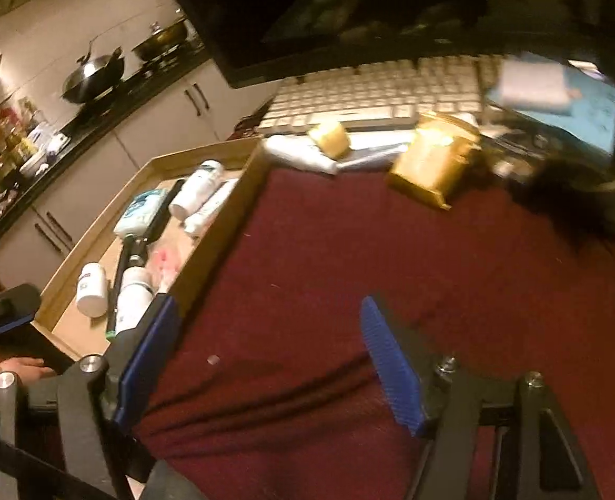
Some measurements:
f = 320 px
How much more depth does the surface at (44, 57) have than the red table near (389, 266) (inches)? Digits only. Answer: 26.3
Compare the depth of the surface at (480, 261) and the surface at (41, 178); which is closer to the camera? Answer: surface at (480, 261)
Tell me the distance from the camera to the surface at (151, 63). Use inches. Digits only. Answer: 47.4
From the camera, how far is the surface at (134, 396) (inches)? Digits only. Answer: 2.8
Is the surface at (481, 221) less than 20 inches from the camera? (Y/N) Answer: Y
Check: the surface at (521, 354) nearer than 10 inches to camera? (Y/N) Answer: Y
